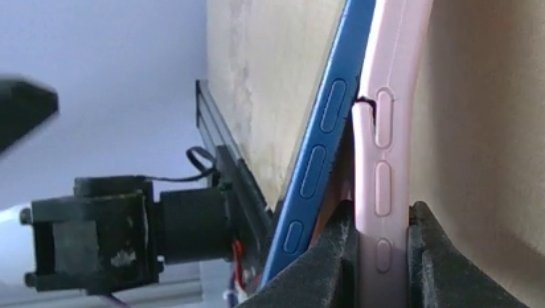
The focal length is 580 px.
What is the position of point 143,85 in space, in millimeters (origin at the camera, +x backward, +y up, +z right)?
(-737, 83, -150)

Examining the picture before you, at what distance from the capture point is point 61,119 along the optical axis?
0.732 m

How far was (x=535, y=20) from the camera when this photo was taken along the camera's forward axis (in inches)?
5.19

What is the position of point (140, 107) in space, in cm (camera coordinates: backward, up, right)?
(-74.8, 5.6, -15.5)

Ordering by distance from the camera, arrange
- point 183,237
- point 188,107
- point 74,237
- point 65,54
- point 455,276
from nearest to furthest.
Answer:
point 455,276 → point 74,237 → point 183,237 → point 65,54 → point 188,107

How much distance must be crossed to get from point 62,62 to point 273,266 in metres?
0.641

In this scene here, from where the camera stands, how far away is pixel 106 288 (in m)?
0.450

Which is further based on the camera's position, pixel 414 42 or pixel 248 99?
pixel 248 99

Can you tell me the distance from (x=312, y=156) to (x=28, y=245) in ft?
1.262

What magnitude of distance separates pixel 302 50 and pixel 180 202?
207 millimetres

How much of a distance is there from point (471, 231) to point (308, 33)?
17.6 cm

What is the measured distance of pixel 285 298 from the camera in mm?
86

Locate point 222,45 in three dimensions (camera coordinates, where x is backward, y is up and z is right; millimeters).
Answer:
(-593, 108, -46)

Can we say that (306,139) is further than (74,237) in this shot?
No

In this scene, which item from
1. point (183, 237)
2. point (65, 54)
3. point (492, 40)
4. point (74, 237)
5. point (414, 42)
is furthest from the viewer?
point (65, 54)

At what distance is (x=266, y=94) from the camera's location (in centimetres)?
42.4

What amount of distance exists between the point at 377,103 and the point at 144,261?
0.378 meters

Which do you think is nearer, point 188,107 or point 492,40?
point 492,40

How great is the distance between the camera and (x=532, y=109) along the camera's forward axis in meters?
0.135

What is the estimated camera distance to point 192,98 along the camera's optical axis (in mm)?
755

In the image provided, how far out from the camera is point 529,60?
0.135 metres

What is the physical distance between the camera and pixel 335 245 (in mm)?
110

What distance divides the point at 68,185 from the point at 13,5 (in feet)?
0.717
